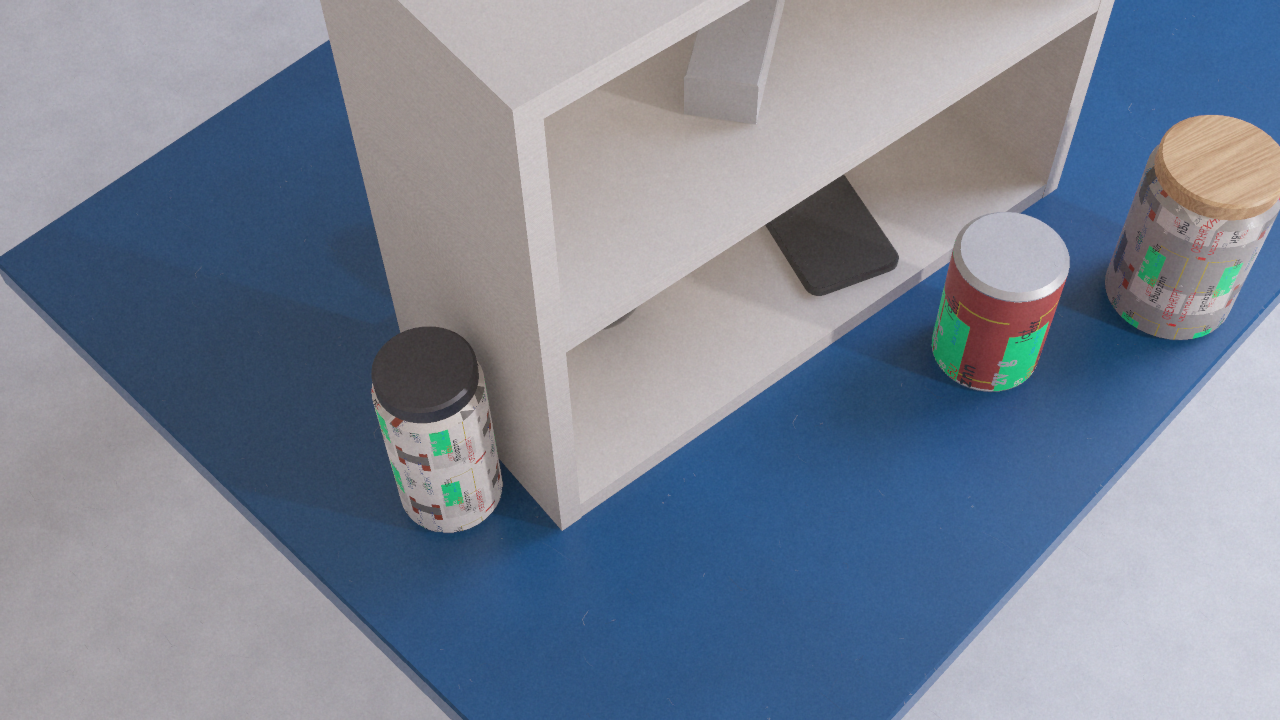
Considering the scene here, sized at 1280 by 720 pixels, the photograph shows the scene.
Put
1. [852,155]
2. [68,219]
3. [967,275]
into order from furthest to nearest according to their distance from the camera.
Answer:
[68,219]
[967,275]
[852,155]

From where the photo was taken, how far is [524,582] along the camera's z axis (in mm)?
985

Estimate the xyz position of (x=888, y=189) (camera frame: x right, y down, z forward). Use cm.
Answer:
(18.4, -12.7, 114.9)

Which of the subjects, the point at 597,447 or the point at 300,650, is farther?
the point at 300,650

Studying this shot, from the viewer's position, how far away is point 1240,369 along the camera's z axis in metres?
1.834

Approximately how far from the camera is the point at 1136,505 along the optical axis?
5.677 feet

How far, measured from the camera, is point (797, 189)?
2.981 ft

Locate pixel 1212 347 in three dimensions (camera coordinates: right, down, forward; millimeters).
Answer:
(400, -9, 1081)

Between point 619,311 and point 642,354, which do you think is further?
point 642,354

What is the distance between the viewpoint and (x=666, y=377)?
1055mm

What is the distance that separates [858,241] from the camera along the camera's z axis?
3.643 ft

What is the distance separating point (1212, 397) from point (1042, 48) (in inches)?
34.43

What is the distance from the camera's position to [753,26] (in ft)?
3.076

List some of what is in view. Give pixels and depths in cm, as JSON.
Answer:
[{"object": "jar", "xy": [437, 428], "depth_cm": 90.2}]

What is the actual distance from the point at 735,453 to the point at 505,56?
1.328 ft

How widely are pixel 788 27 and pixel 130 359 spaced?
0.511 metres

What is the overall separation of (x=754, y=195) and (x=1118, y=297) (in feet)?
1.075

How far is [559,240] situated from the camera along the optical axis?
0.886 m
